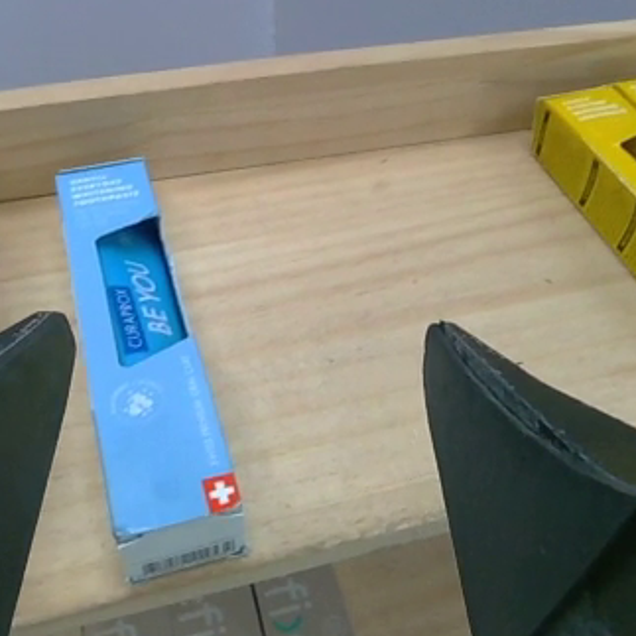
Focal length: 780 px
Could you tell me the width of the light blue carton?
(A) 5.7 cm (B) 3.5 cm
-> (B) 3.5 cm
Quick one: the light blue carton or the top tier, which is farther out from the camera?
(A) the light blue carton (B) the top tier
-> (B) the top tier
